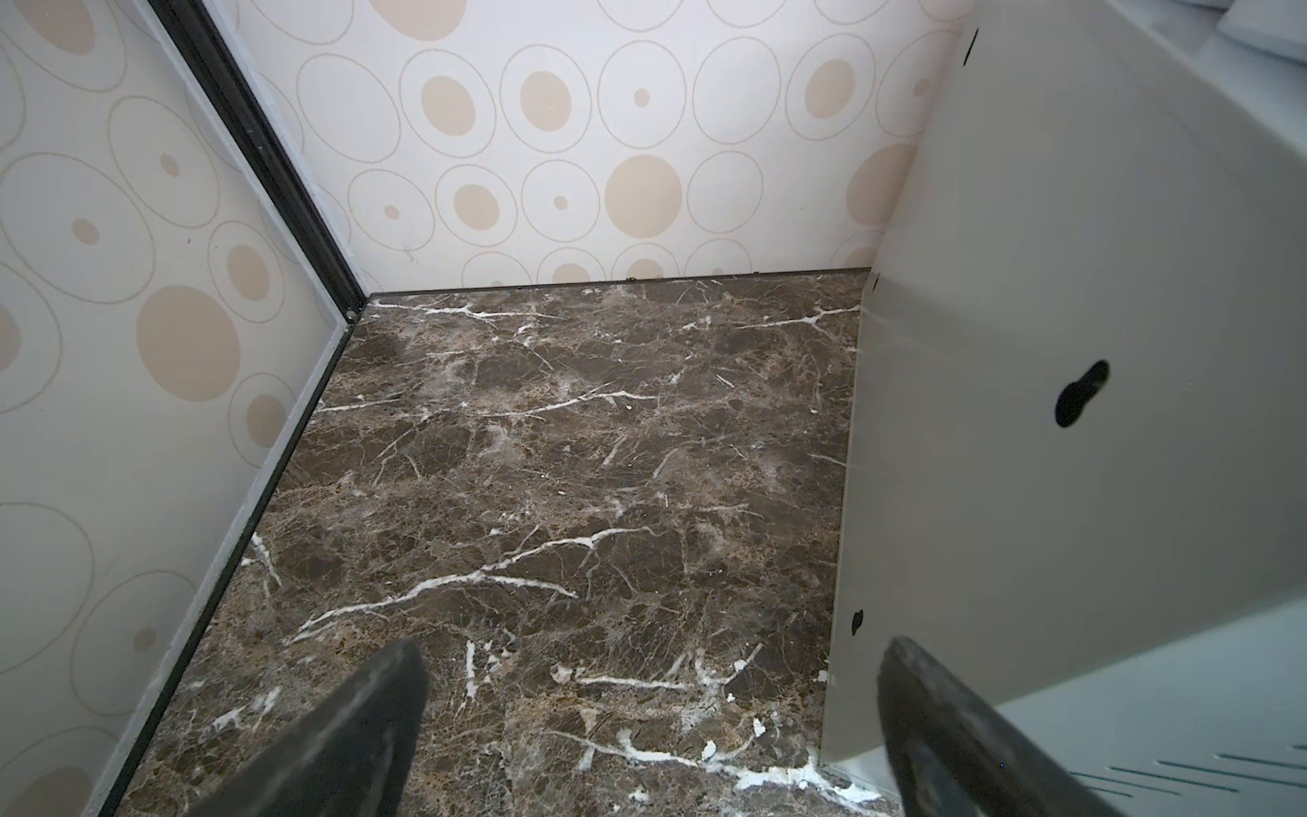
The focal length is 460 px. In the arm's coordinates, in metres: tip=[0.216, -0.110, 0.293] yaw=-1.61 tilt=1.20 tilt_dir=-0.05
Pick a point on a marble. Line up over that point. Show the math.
Marble: pixel (560, 489)
Where the gripper would land: (636, 797)
Offset right in the picture: about -0.077 m
Offset up in the picture: about 0.226 m
Picture right, in the arm's axes = (cos(yaw), sin(yaw)) = (cos(-1.61), sin(-1.61)) = (-0.039, -0.999)
Picture up, in the arm's axes = (-sin(yaw), cos(yaw)) = (0.999, -0.039)
Move = offset right * picture right + offset up * picture up = -0.077 * (-0.039, -0.999) + 0.226 * (0.999, -0.039) = (0.229, 0.068) m
Target = tip + move = (0.216, -0.110) + (0.229, 0.068) = (0.445, -0.042) m
Distance to move = sqrt(0.229^2 + 0.068^2) = 0.239 m
Lined up to begin with (within 0.02 m)? 0.239 >= 0.02, so no
